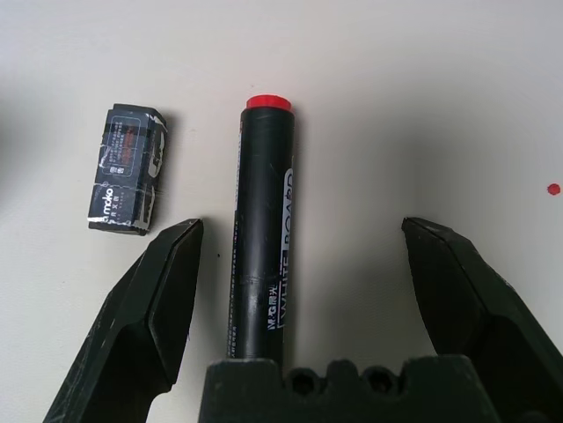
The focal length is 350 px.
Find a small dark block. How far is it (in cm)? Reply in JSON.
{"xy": [127, 171], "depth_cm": 11.5}
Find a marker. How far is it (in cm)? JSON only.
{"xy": [262, 229], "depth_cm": 11.0}
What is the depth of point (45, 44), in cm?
13.4
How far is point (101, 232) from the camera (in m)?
0.125
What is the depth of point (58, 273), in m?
0.123
